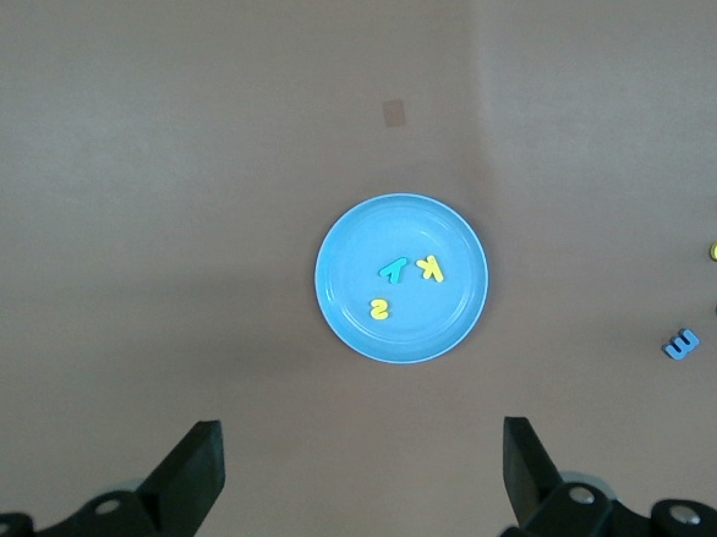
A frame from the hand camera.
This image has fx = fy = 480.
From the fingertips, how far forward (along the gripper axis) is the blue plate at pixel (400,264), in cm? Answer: Roughly 39.5 cm
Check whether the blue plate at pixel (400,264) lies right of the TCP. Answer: Yes
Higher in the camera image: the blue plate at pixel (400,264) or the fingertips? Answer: The blue plate at pixel (400,264)
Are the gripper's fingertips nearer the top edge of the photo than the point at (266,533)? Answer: Yes
